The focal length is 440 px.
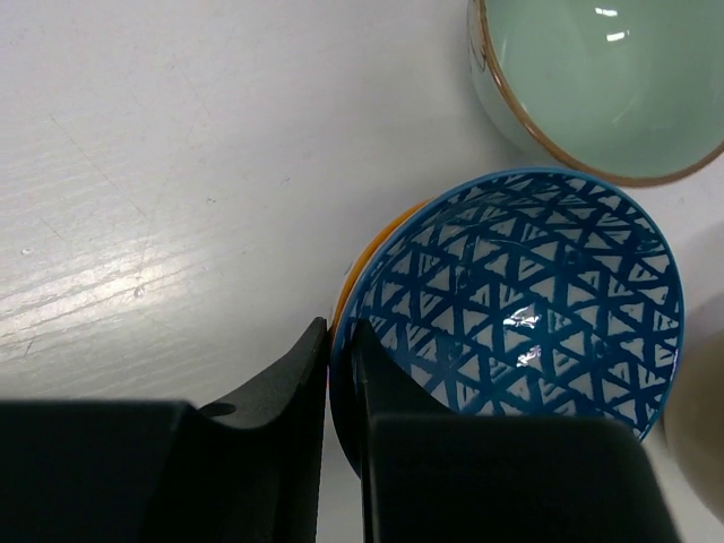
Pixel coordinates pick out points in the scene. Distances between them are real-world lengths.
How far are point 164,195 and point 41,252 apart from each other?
5.0 centimetres

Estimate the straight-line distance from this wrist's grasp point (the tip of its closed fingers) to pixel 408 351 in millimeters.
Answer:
34

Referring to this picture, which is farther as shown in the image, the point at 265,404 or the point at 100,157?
the point at 100,157

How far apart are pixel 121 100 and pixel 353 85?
93 millimetres

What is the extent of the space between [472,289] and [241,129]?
0.11m

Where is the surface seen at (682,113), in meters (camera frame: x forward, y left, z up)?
(0.175, -0.129, 0.064)

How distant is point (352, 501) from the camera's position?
0.20 m

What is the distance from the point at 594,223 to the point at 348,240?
0.09 m

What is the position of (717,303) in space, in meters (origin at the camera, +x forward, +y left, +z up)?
(0.235, -0.192, -0.016)

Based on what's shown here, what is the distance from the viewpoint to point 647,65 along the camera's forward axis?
7.25 inches

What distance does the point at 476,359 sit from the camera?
0.575ft

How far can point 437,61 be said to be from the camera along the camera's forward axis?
197 millimetres

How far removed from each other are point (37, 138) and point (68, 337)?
0.08 metres

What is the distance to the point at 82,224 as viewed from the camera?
0.17 meters

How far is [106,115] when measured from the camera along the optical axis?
0.17 metres

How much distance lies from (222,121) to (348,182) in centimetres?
5.7

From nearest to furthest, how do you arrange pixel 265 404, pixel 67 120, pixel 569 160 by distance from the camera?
pixel 265 404
pixel 569 160
pixel 67 120

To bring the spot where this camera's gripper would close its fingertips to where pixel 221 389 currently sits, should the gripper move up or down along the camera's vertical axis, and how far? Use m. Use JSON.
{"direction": "down", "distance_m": 0.030}

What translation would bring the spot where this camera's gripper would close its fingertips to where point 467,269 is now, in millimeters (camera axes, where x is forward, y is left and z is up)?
(19, -47, 19)

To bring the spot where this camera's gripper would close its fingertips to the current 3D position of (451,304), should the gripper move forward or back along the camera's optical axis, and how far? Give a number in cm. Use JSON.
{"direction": "forward", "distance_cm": 2.4}

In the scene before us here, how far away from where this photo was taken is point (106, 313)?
17.2 centimetres

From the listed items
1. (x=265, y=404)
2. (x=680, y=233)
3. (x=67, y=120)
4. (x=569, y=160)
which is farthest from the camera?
(x=680, y=233)

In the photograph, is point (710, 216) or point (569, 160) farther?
point (710, 216)

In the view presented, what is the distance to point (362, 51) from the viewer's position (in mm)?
190

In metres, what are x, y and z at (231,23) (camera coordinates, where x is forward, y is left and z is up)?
(0.178, 0.052, 0.102)

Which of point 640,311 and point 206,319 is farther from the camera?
point 206,319

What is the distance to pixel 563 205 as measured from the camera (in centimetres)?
14.5
